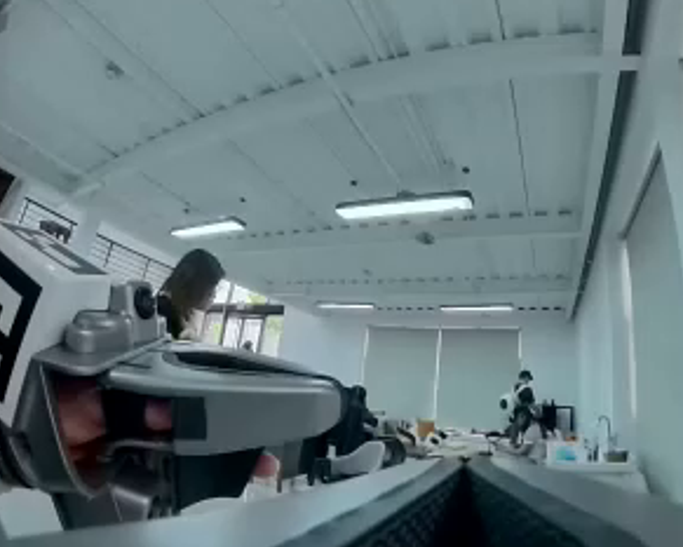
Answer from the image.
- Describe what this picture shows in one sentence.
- It shows a large, bright room with a white ceiling and long lights, with a grey mechanical device close to the camera, a person with long dark hair behind it, and cluttered tables in the background.
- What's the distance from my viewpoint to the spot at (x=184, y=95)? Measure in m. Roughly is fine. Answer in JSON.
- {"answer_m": 2.5}
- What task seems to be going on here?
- Someone seems to be holding or operating a gripper device in a workspace, but the exact task isn't clear.
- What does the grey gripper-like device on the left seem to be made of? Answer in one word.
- Metal
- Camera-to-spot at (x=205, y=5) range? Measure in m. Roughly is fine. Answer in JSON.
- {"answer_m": 1.8}
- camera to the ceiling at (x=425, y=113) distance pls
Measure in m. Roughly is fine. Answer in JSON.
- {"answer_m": 2.2}
